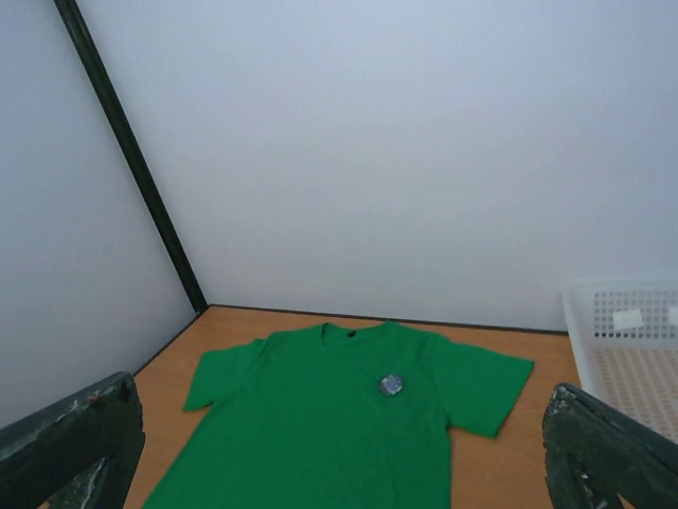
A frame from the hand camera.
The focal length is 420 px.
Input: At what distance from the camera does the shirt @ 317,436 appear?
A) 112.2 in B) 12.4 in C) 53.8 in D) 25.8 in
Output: D
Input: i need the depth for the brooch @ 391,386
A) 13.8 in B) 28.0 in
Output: B
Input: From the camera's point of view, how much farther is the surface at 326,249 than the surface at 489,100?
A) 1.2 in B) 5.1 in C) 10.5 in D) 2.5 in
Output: C
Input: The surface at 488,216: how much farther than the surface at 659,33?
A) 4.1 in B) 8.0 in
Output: B
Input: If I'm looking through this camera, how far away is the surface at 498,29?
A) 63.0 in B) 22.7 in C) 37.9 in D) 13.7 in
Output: B
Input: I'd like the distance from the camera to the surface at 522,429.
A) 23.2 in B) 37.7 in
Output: A
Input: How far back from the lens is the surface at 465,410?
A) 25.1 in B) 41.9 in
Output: A
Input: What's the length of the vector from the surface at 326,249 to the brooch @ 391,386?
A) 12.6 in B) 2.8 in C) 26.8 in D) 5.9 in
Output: A
